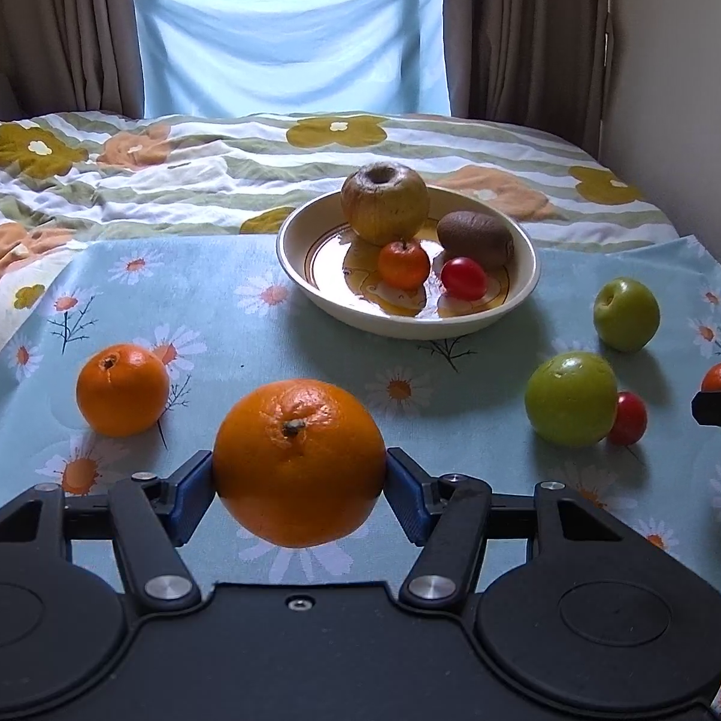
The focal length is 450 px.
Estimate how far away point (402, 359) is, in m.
0.28
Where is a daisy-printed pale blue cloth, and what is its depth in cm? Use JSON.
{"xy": [215, 306], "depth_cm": 33.2}
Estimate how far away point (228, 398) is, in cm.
26.9
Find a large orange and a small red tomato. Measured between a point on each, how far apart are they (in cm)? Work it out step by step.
Large orange: at (299, 451), depth ≈ 12.5 cm
Small red tomato: at (462, 276), depth ≈ 29.3 cm
Offset across the image ≈ 14.1 cm
Depth offset = 29.3 - 12.5 = 16.8 cm
Distance = √(offset across the image² + depth offset²) = √(14.1² + 16.8²) = 21.9 cm
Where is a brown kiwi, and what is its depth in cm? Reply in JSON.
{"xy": [464, 233], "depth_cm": 31.8}
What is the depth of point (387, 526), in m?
0.20
